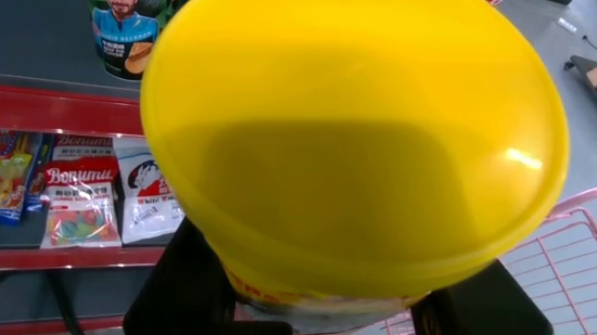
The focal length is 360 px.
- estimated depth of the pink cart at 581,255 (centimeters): 181.5
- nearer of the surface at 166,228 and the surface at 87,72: surface at 87,72
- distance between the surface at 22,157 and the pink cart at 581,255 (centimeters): 229.8
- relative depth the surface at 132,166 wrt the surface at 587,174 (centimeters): -166.3
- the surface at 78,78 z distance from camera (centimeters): 31.9
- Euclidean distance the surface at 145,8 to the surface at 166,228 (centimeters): 49.0
